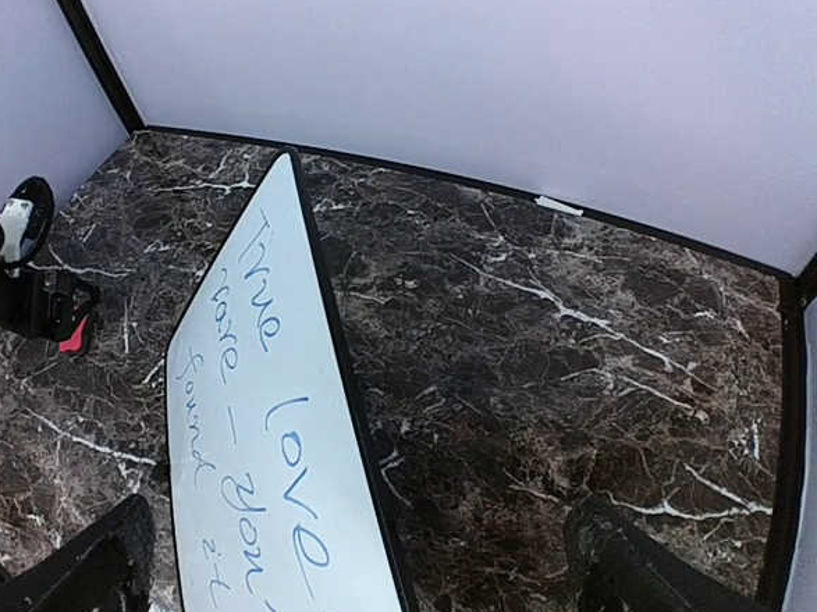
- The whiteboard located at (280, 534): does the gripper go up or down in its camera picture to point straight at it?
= down
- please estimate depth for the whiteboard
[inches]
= 9.2
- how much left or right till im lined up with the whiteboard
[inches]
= left: 1.7
